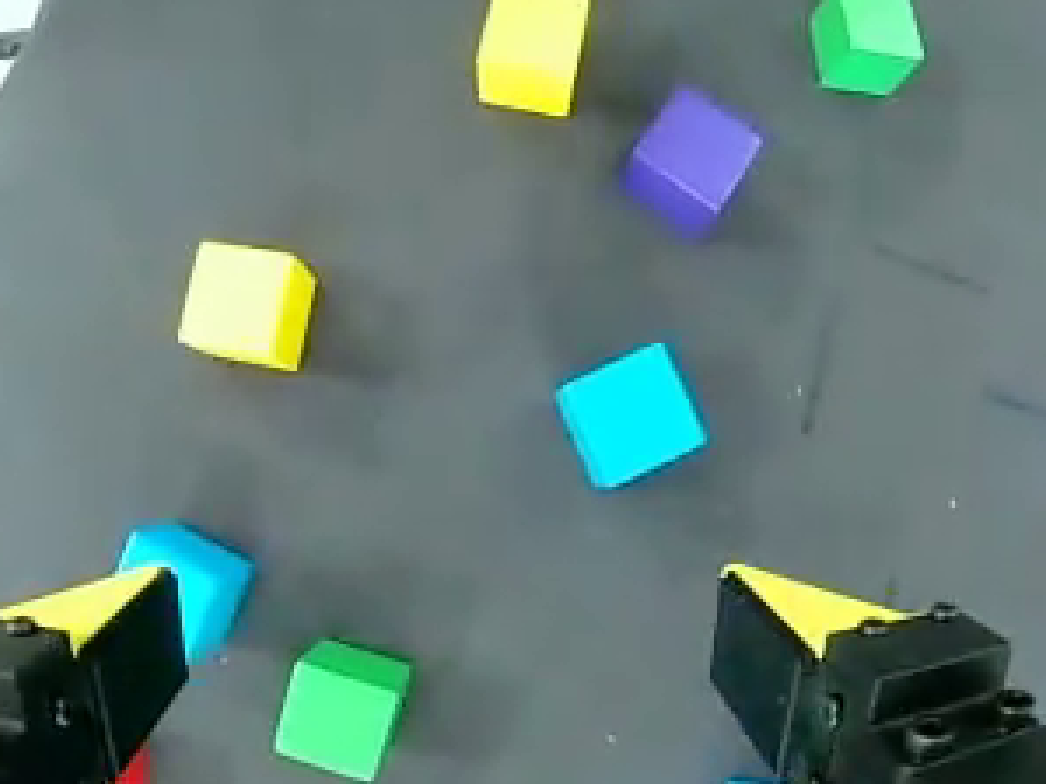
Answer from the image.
Input: If a robot used the green cube at (348,691)'s position as its estimate of where the small blue cube at (634,421) is, which way would that estimate be off in the image, left or right?
Output: Left
Input: If x-coordinates increased from the right edge toward the left edge, would the small blue cube at (634,421) have a higher x-coordinate than the green cube at (348,691)?
Output: No
Input: Taking image rows numbered from the bottom, is the row of the purple cube at (687,166) minus the row of the small blue cube at (634,421) positive or negative?
Output: Positive
Input: With a dark bar growing down from the image's top, would the small blue cube at (634,421) stay uncovered longer than the yellow cube at (533,29)?
Output: Yes
Input: Which side edge, right or left, would the purple cube at (687,166) leave the frame through if it took the longest horizontal path out?
Output: Left
